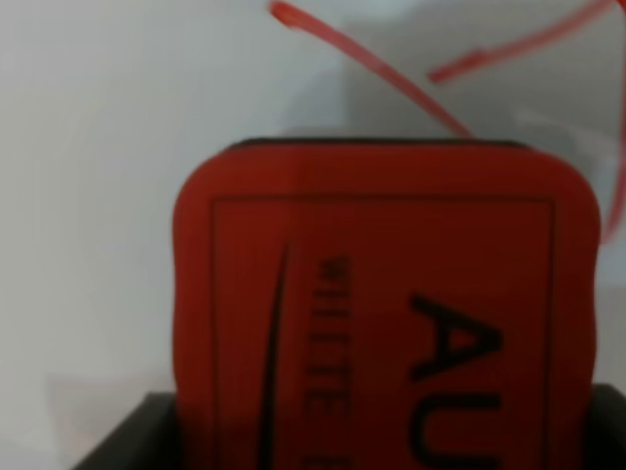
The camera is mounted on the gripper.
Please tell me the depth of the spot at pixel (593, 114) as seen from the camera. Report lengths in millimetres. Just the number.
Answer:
166
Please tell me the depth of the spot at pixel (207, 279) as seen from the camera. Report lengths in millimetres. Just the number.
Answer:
119
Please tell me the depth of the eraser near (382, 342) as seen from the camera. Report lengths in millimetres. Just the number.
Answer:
118
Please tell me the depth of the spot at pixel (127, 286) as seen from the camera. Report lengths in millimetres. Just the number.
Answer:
189
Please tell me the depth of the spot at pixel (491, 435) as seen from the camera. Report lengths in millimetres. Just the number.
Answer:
118
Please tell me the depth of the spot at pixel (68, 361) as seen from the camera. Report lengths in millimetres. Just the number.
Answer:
198
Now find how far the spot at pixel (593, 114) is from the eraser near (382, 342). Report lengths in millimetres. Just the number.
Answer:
79
